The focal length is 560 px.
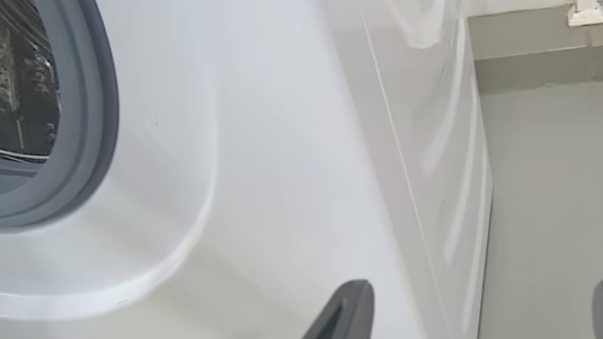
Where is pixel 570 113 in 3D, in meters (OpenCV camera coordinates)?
(0.439, -0.099, 0.851)

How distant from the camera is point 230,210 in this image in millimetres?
341

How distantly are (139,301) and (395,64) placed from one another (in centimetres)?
24.1

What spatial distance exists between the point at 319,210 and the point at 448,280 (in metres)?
0.164

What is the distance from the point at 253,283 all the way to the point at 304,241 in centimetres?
5.8

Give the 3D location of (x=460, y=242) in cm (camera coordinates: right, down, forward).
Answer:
(14.0, 6.6, 48.1)

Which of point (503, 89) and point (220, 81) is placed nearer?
point (220, 81)

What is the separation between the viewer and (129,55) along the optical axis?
1.058 feet

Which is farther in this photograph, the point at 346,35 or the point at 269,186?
the point at 269,186

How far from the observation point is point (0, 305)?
19.18 inches

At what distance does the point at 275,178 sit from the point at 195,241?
8.1 cm

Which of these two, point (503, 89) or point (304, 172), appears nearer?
point (304, 172)

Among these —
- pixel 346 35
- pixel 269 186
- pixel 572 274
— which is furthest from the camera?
pixel 572 274

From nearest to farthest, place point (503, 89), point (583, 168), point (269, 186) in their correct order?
point (269, 186)
point (583, 168)
point (503, 89)

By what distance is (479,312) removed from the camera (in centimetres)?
54.0

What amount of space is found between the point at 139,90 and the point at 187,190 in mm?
64

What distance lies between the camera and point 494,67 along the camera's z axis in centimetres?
94.4

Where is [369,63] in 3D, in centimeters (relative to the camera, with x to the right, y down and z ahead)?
(3.5, -5.6, 29.7)

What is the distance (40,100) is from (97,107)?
334 millimetres

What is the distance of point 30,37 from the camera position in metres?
0.693

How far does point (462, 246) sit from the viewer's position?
1.606 ft

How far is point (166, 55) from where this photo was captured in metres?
0.312

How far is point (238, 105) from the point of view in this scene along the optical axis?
0.295 m
